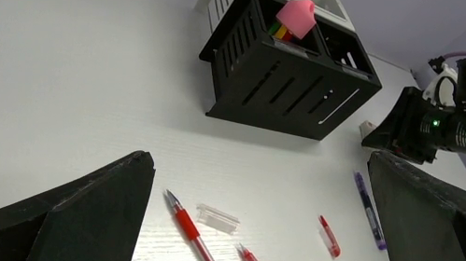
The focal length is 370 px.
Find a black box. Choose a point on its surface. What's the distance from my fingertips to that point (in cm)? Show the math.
Where the fingertips would meet: pixel (260, 157), depth ≈ 14.9 cm
Black box: pixel (285, 87), depth ≈ 42.9 cm
Ahead = object depth − fingertip depth = 42.9 − 14.9 = 28.0 cm
Right of the fingertips ≈ 1.9 cm
Down from the fingertips ≈ -5.2 cm
Distance = √(ahead² + right² + down²) = √(28.0² + 1.9² + (-5.2)²) = 28.5 cm
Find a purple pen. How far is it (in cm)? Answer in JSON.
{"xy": [363, 194], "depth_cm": 52.1}
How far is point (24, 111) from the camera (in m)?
0.32
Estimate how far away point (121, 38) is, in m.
0.44
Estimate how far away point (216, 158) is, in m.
0.41
